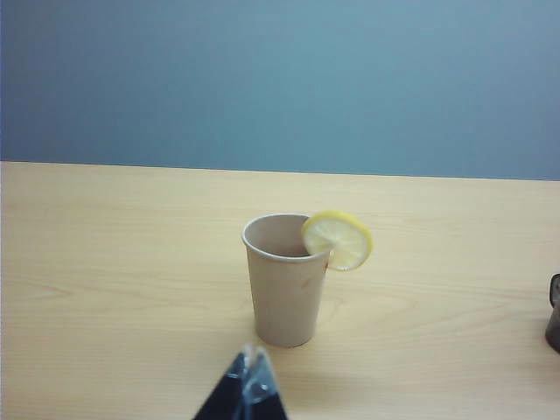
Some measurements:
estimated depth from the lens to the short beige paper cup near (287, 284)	0.291 metres
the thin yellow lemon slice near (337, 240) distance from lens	0.291 metres
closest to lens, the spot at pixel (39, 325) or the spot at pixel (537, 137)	the spot at pixel (39, 325)
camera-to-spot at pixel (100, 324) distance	0.347 metres
